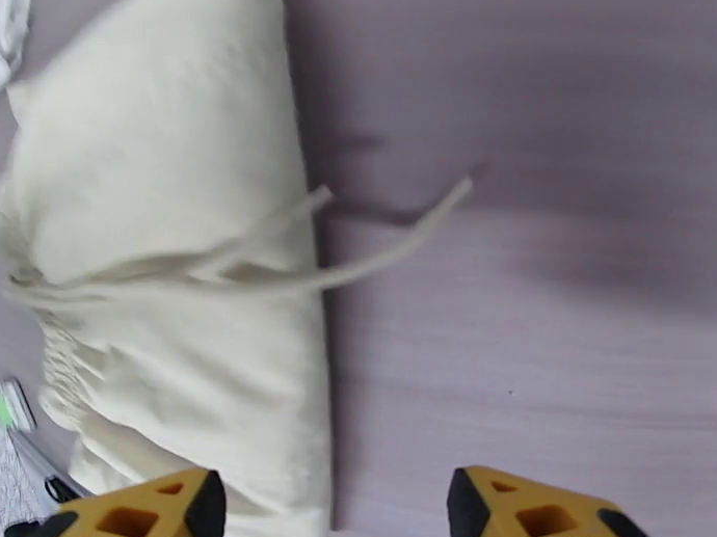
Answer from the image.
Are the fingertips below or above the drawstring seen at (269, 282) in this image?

below

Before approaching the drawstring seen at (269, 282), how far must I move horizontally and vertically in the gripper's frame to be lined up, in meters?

0.025 to the left, 0.022 up

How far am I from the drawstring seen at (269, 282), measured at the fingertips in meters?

0.069

